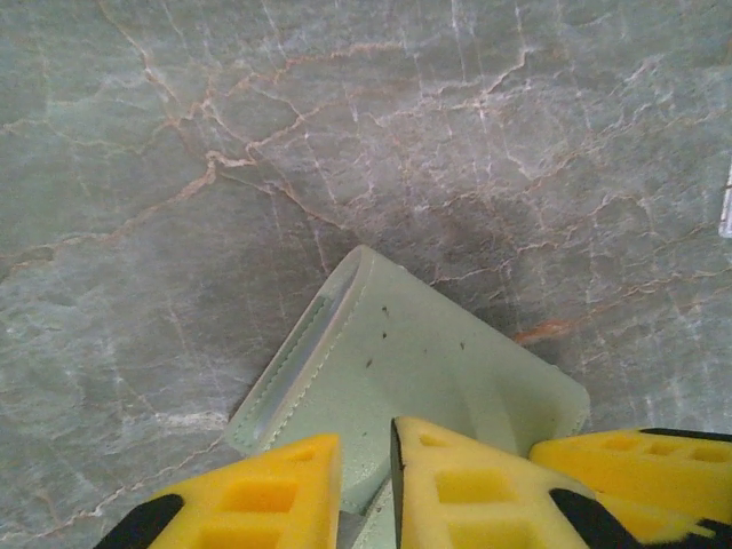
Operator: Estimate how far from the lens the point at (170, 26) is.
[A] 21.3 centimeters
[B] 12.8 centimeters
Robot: B
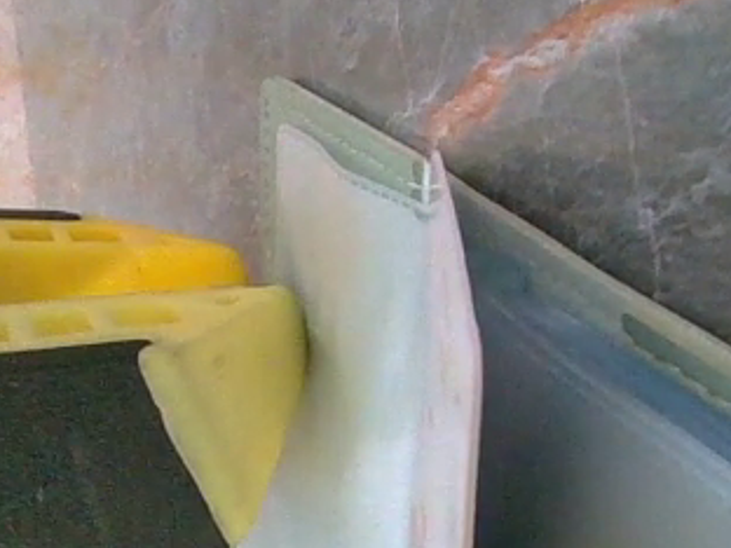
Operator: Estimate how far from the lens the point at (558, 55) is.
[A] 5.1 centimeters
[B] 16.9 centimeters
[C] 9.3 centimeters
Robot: C
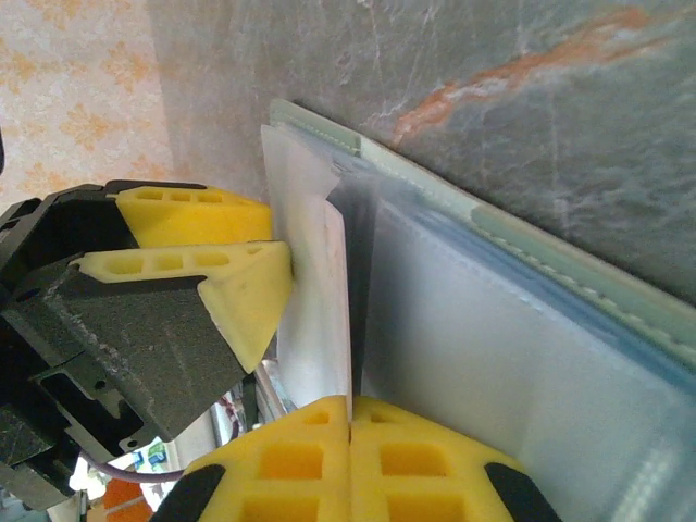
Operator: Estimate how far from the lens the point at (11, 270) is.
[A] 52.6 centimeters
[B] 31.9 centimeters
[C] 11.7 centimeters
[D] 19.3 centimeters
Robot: C
